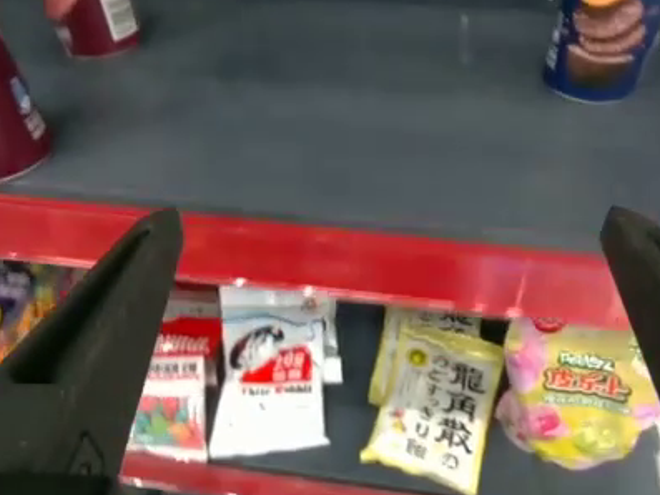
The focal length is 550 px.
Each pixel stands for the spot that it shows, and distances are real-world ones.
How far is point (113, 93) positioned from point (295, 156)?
16.2 centimetres

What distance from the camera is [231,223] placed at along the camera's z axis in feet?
1.002

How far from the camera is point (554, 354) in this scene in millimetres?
549

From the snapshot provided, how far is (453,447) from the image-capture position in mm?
623

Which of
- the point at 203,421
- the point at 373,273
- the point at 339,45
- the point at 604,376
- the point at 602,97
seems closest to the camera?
the point at 373,273

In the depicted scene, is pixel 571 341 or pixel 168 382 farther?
pixel 168 382

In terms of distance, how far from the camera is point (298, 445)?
0.641 metres

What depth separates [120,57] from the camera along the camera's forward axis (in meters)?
0.451

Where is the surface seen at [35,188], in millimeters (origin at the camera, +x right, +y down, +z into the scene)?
(-175, -35, 333)

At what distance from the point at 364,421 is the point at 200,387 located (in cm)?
20.3

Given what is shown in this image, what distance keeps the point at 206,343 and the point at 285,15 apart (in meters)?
0.403

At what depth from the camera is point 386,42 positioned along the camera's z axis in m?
0.452

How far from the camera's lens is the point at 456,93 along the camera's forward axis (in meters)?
0.393

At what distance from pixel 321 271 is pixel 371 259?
0.094ft

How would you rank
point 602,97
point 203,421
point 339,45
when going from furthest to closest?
point 203,421, point 339,45, point 602,97

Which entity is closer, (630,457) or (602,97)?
(602,97)

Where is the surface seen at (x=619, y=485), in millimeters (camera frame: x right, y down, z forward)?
(329, 271, 611)

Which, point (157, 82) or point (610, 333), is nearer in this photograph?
point (157, 82)

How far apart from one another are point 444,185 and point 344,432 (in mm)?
429

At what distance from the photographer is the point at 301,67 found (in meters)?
0.429

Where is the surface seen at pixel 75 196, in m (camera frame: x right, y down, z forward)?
(-0.149, -0.030, 0.327)

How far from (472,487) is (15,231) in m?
0.519

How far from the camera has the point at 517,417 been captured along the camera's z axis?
24.13 inches
